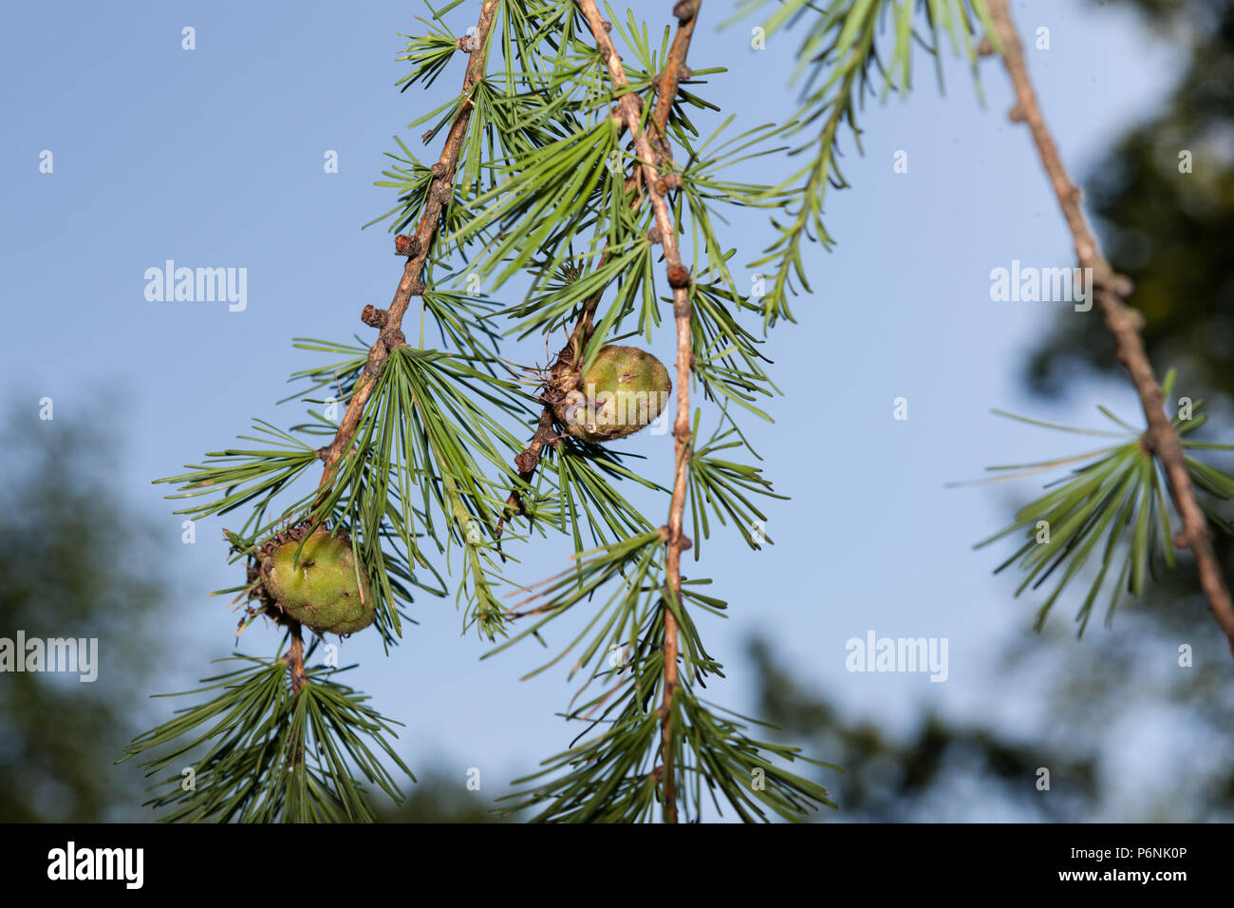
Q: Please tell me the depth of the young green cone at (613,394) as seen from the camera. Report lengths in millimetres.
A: about 247 millimeters
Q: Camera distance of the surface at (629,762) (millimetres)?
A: about 217 millimeters
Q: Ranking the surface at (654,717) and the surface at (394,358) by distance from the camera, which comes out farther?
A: the surface at (394,358)
